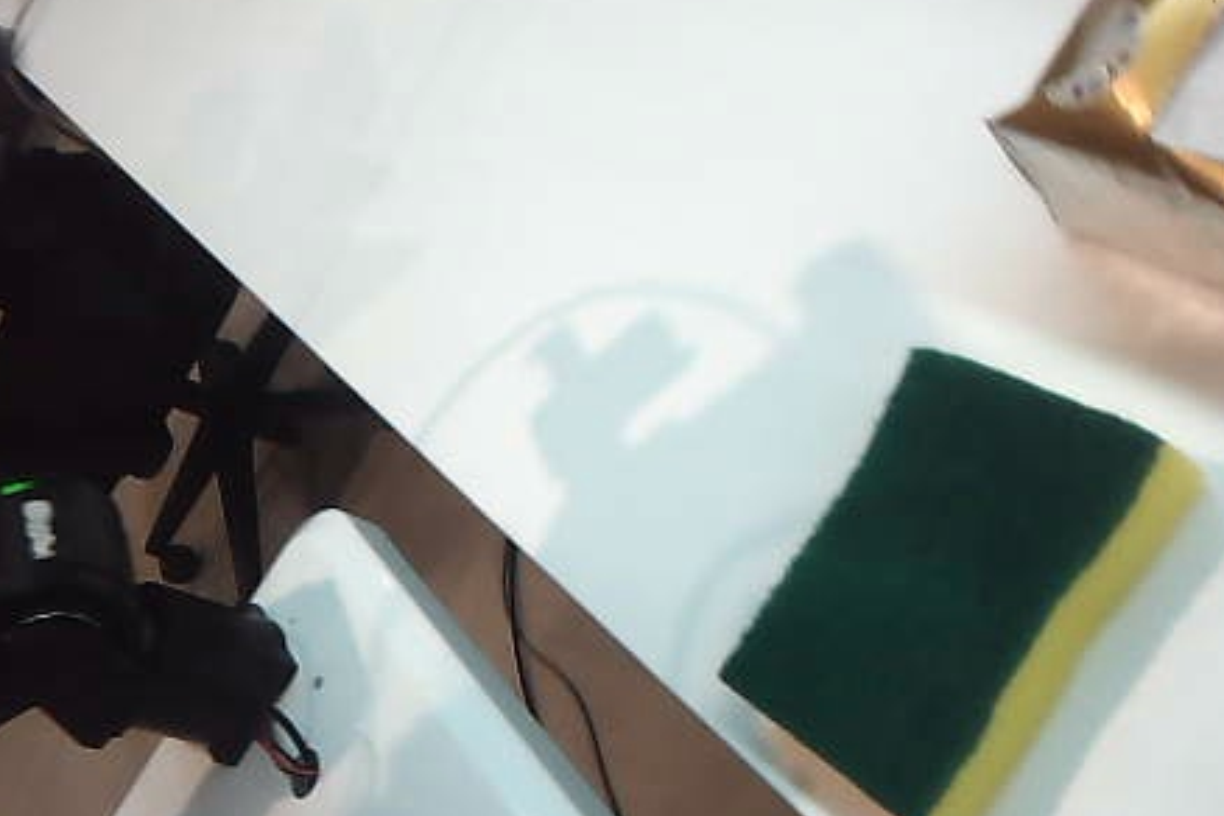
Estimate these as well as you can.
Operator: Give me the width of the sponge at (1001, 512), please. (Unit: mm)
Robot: 68 millimeters
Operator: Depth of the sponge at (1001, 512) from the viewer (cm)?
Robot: 29.5 centimeters
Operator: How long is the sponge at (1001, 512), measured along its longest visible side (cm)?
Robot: 10.0 centimeters
